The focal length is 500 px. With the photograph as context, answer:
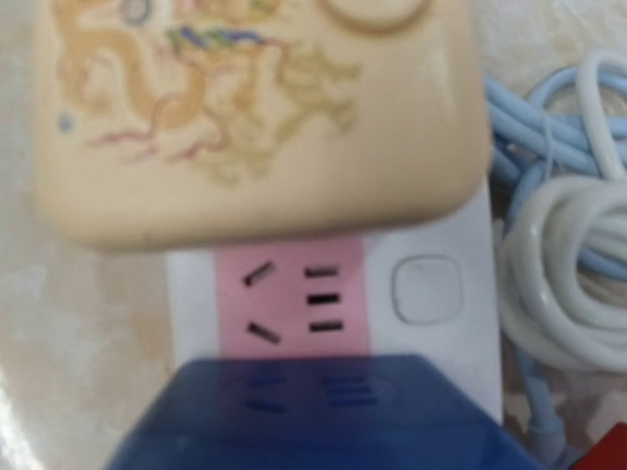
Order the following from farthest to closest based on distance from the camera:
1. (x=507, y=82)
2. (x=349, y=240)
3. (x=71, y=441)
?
(x=507, y=82)
(x=71, y=441)
(x=349, y=240)

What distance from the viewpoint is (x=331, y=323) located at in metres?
0.111

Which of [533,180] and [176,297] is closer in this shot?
[176,297]

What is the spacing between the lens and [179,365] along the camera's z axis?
0.368ft

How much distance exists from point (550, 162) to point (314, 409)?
114 millimetres

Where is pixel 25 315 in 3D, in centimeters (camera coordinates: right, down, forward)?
(-8.8, 2.5, 14.2)

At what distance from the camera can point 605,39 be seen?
0.203 metres

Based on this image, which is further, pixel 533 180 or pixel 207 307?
pixel 533 180

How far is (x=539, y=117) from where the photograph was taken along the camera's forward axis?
0.147 meters

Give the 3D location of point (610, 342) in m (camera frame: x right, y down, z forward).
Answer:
(0.078, 0.027, 0.115)

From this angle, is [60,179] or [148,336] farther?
[148,336]

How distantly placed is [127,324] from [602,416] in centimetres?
17.7

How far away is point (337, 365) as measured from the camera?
10.4cm

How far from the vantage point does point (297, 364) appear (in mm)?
106

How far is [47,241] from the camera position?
0.146m

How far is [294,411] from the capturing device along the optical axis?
0.258 feet

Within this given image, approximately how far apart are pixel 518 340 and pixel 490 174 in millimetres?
57

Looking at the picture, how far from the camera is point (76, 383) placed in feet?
0.465

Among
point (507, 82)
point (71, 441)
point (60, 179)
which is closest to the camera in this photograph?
point (60, 179)

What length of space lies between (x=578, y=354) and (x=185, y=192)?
0.352ft

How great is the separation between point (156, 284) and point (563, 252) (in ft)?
0.379

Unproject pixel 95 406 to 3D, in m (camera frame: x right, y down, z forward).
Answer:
(-0.065, 0.053, 0.142)

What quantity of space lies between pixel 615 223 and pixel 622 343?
3.1 cm
